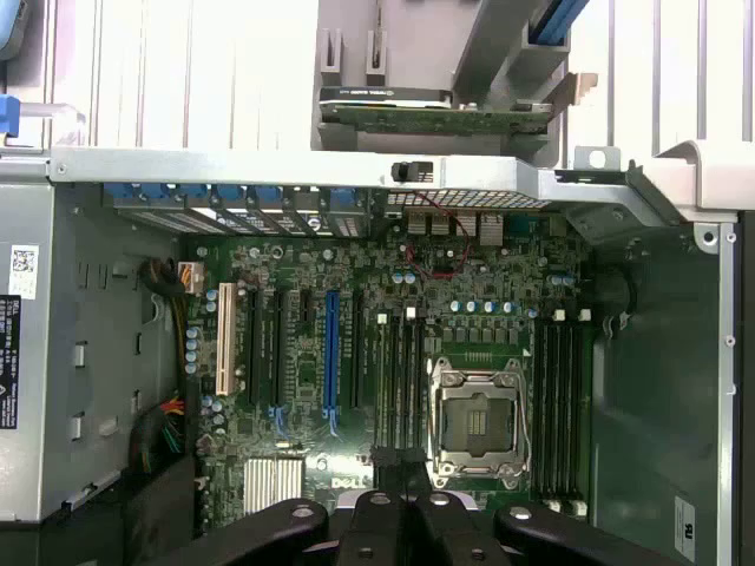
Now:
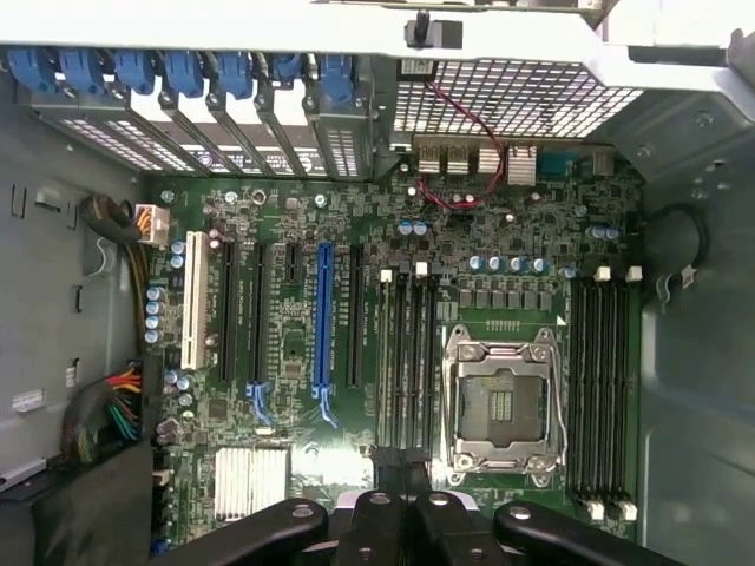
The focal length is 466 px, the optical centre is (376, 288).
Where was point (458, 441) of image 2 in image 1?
[442, 452]
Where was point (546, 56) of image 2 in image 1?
[492, 187]
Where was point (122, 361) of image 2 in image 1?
[167, 389]
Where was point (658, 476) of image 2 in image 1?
[604, 480]
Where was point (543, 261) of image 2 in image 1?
[511, 303]
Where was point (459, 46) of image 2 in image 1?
[430, 180]
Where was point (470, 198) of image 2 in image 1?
[450, 254]
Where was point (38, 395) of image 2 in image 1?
[113, 421]
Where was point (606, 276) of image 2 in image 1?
[562, 317]
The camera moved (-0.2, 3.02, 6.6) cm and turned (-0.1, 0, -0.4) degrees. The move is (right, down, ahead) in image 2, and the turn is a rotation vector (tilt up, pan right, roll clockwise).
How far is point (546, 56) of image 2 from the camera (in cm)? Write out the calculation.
Same point in image 1: (492, 187)
Lens distortion: small
Corrected for the turn = (492, 187) rotated by (0.1, 0, 0.4) degrees = (493, 187)
Disparity in y = 187 - 56 = 131 px
Pixels from centre = 187 - 288 = -101 px
Depth = (focal length · move down - pixels from centre · move ahead) / disparity = (466 · 3.02 - (-101) · 6.6) / 131 = (1407.32 - (-666.6)) / 131 = 2073.92 / 131 = 15.8 cm
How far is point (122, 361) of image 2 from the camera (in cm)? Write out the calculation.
Same point in image 1: (167, 389)
Lens distortion: small
Corrected for the turn = (167, 389) rotated by (0.1, 0, 0.4) degrees = (166, 387)
Disparity in x = 166 - 122 = 44 px
Pixels from centre = 166 - 376 = -210 px
Depth = (focal length · move right - pixels from centre · move ahead) / disparity = (466 · (-0.2) - (-210) · 6.6) / 44 = (-93.2 - (-1386)) / 44 = 1292.8 / 44 = 29.4 cm
